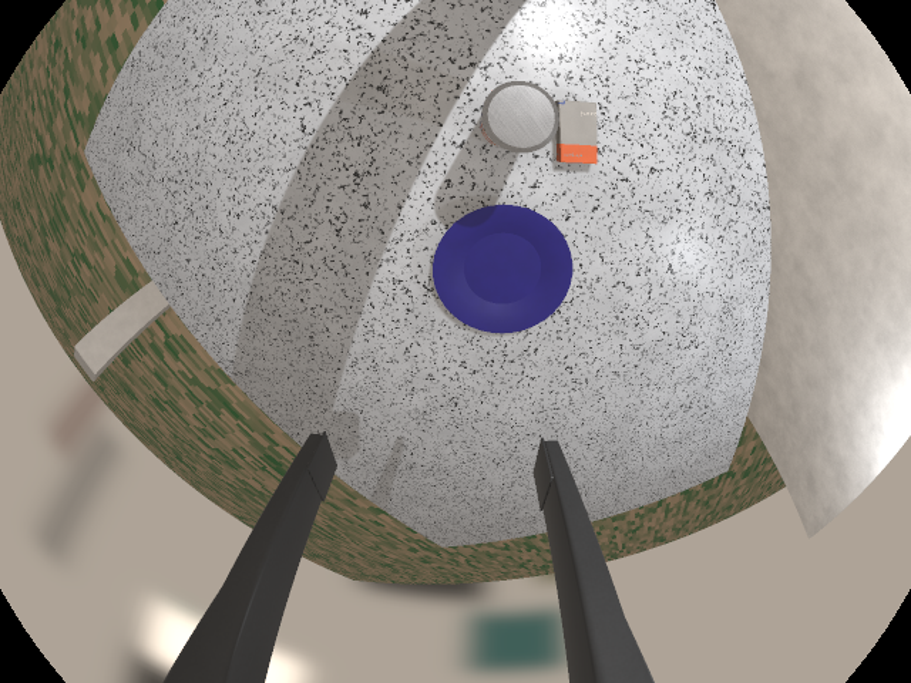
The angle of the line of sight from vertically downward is 36°.
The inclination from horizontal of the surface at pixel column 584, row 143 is 0°.
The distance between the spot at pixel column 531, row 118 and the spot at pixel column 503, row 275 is 219 millimeters.
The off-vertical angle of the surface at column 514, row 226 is 67°.
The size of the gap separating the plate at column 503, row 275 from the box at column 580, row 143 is 62 millimeters.
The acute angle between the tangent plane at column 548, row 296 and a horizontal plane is 20°.
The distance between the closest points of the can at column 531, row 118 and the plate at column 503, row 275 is 61 millimeters.
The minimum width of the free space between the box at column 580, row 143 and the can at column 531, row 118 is 28 millimeters.
